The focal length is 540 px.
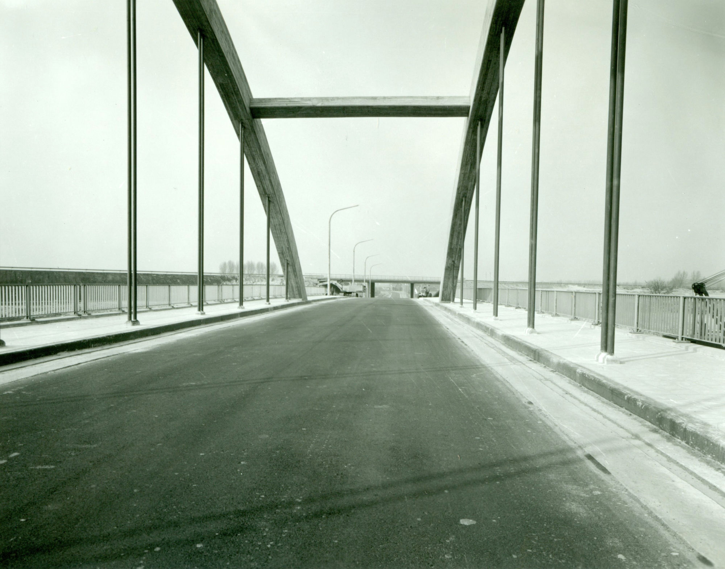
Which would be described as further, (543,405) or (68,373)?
(68,373)

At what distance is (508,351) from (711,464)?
6.07 metres

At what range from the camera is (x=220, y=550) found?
2379 mm

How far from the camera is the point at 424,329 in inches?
536

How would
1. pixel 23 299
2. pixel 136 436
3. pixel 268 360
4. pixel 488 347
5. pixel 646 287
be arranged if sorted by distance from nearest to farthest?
1. pixel 136 436
2. pixel 268 360
3. pixel 488 347
4. pixel 23 299
5. pixel 646 287

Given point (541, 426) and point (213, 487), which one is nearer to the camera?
point (213, 487)

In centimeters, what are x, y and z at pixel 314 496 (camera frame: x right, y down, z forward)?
(-26, 115, 296)

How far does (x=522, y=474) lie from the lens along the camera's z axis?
3363 mm

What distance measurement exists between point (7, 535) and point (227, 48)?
2080 cm

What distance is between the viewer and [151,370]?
695 cm

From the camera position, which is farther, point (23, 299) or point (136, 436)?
point (23, 299)

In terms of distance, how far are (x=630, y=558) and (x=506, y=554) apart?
55cm

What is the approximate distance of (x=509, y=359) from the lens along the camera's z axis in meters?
8.52

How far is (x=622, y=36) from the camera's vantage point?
7.43 m

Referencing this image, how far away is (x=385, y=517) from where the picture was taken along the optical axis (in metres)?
2.72

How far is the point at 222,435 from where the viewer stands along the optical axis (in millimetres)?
4070

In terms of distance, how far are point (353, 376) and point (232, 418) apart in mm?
2282

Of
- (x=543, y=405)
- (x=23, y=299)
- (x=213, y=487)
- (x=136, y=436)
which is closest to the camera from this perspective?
(x=213, y=487)

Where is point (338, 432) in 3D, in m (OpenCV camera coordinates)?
(-0.19, 1.14, 4.20)

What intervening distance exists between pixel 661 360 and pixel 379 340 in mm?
4987

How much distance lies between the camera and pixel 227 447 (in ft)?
12.4

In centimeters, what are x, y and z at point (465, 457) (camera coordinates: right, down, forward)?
(69, 117, 365)

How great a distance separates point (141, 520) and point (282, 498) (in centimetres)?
70
